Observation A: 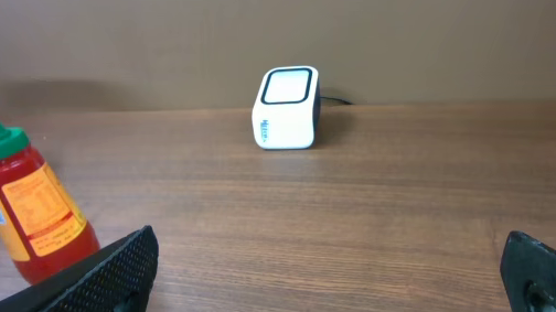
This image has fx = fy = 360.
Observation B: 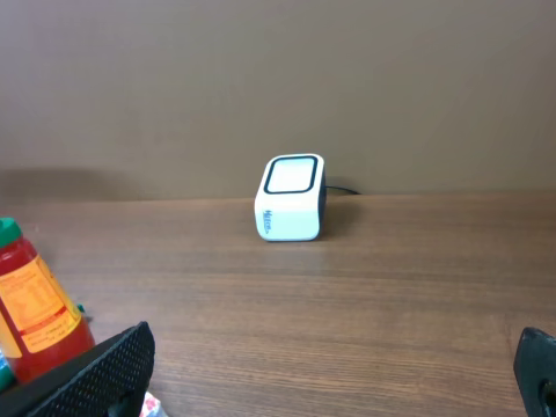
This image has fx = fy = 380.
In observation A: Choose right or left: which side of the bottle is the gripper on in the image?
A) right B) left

A) right

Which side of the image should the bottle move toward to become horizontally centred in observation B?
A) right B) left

A) right

